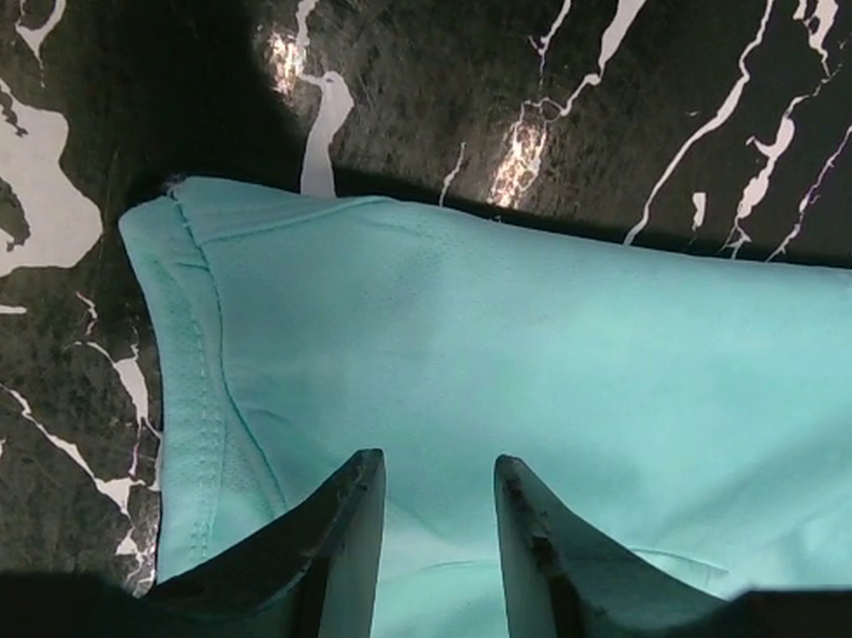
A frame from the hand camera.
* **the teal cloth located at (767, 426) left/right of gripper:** Right
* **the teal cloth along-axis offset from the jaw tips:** 74 mm
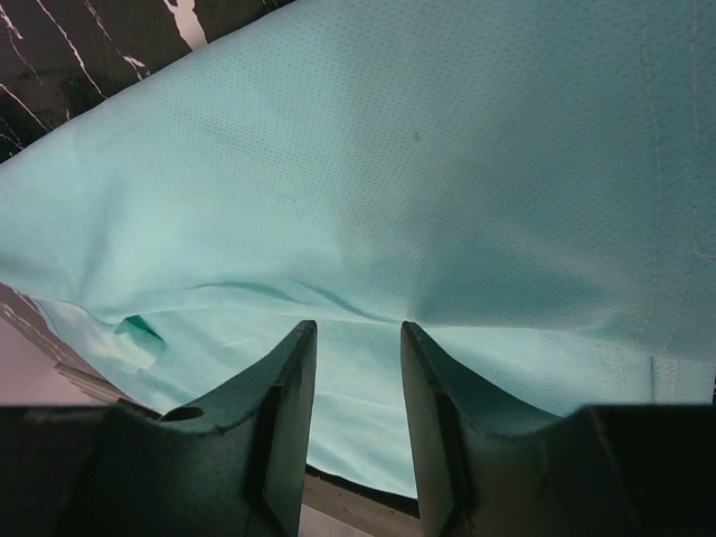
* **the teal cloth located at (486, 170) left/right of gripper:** Right
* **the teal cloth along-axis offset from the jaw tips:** 20 mm
